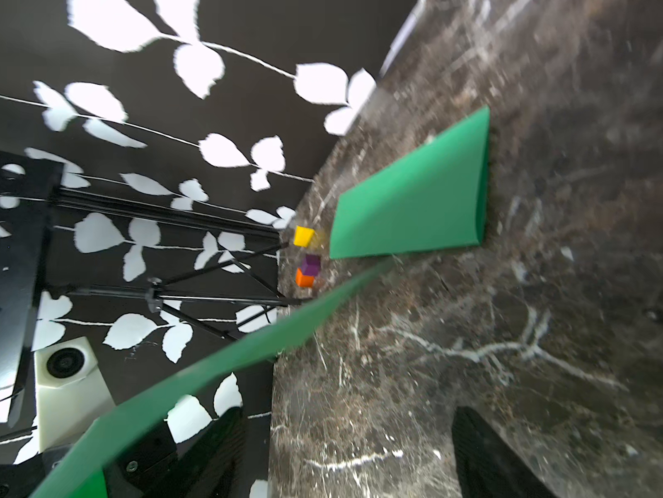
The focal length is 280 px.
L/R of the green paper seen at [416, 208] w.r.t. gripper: right
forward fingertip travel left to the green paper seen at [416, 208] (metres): 0.222
